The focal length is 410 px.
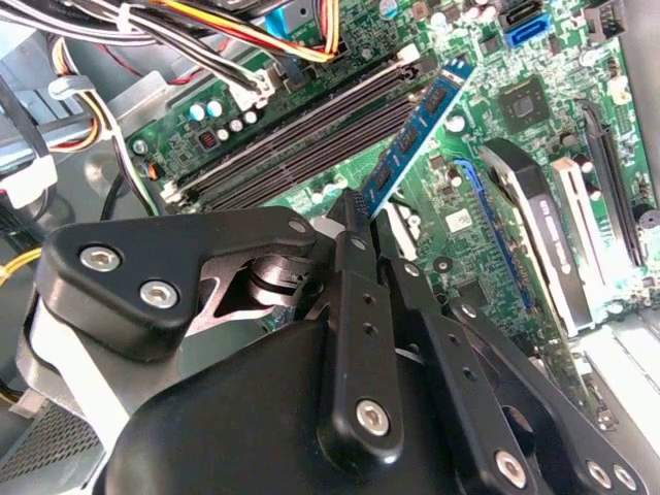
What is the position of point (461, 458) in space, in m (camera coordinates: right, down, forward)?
(0.023, 0.036, 0.069)

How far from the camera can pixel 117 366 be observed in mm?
68

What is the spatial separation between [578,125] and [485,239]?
0.255 ft

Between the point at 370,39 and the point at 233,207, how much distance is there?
118mm

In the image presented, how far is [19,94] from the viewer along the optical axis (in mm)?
227

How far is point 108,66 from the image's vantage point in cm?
22.5

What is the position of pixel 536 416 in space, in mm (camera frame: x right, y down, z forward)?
(48, 40, 93)

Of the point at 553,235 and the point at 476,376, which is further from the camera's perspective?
the point at 553,235

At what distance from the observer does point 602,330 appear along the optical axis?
265mm

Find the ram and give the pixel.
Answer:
(418,135)

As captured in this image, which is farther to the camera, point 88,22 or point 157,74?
point 157,74

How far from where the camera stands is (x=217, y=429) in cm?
5.8

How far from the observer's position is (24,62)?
0.695ft

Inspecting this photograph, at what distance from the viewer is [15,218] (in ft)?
0.890

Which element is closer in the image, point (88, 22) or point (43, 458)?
point (88, 22)

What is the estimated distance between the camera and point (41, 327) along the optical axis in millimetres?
74

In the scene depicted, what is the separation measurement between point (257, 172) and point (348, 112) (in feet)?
0.203

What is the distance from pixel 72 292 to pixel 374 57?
0.598 ft
